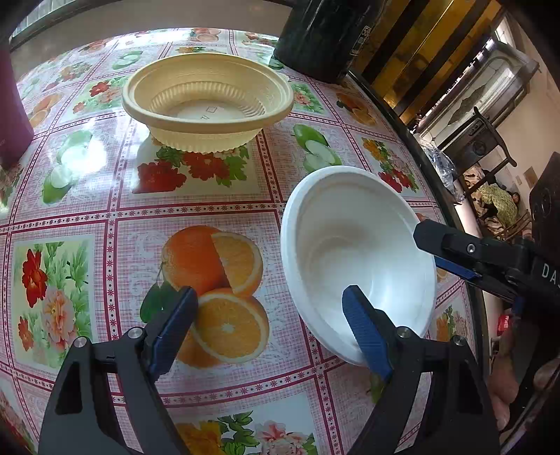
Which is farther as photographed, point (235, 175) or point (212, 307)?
point (235, 175)

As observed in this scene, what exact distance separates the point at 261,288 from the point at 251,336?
0.031m

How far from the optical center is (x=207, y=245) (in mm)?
136

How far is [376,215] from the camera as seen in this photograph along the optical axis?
162mm

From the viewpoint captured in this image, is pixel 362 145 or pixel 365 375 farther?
pixel 362 145

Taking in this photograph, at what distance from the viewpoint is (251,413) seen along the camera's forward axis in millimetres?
96

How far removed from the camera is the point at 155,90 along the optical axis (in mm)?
156

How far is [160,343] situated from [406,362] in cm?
9.0

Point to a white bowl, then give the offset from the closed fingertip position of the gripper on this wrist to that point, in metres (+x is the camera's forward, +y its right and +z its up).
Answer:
(354, 252), offset (0.035, 0.069, 0.016)

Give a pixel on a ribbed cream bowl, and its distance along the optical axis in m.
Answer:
(208,102), 0.195 m

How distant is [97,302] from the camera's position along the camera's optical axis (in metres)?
0.097

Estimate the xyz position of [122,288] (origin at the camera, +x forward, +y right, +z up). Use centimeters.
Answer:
(10.7, -9.0, -3.7)

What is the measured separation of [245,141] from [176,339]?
150 mm

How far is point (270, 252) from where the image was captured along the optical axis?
148mm

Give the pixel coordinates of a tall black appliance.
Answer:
(322,39)

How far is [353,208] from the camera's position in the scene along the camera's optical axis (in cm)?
16.0

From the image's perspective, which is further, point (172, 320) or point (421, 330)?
point (421, 330)

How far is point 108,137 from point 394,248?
0.895ft

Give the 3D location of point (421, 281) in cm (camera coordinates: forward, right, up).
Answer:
(13.3, 11.8, -4.1)

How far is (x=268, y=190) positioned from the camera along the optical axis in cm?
17.0
